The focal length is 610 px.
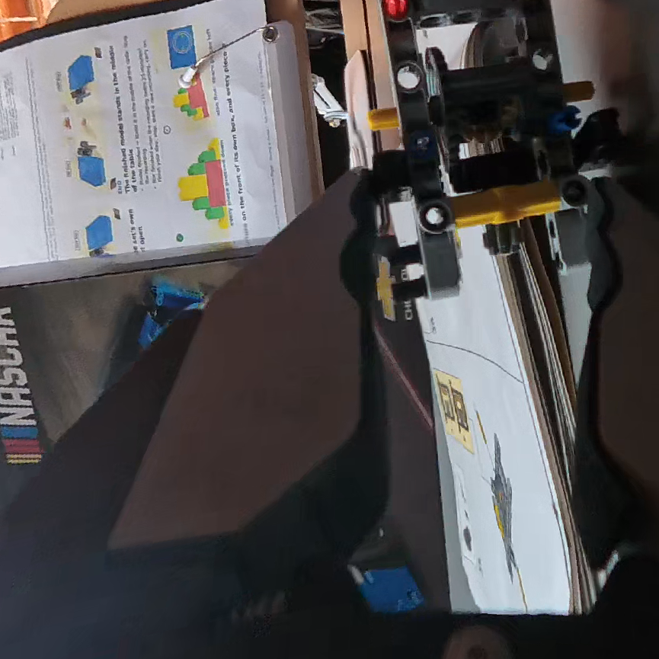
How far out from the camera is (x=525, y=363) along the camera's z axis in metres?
0.18

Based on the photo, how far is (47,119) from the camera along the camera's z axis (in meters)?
0.57

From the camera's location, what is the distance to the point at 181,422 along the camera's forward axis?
0.08m

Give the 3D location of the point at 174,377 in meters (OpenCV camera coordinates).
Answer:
(-0.019, 0.005, 0.091)

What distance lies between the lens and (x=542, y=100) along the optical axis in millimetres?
125

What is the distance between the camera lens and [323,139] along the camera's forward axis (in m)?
0.74

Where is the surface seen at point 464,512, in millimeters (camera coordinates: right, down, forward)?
(82, 102, 364)

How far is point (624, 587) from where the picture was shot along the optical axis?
0.06 m

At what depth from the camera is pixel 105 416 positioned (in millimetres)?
87

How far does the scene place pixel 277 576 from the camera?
7.3 centimetres

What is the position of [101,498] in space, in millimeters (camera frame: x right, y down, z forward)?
(-23, 17, 78)

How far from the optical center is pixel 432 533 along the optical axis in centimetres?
45.4
